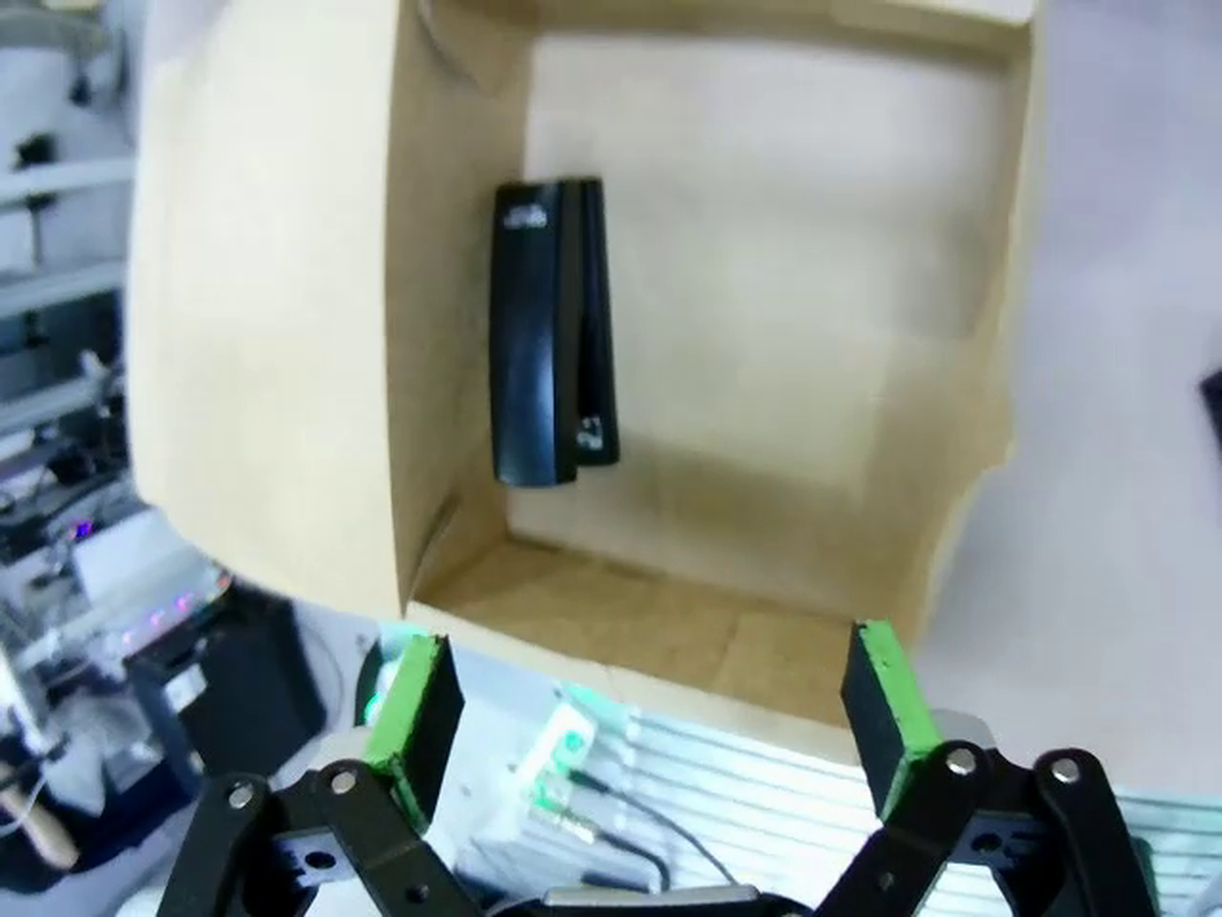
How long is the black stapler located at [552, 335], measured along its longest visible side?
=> 108 millimeters
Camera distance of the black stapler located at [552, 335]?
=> 240 millimeters
